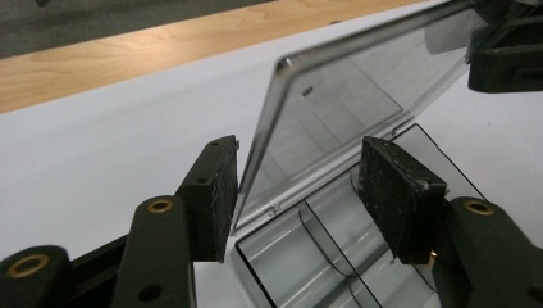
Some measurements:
(1) what is distance between pixel 254,46 and pixel 94,25
Give it in centimetres.
Solution: 113.7
(2) closest to cam between pixel 123,225 and pixel 348,179?
Solution: pixel 123,225
(3) Which lies at the greater depth: pixel 374,230 or pixel 254,46?
Solution: pixel 254,46
(4) Estimate the real-world distance between pixel 76,146 and pixel 150,177. Give it in centimetres.
Solution: 5.9
(5) Camera distance of pixel 94,25 (centimetres)?
Solution: 110.2
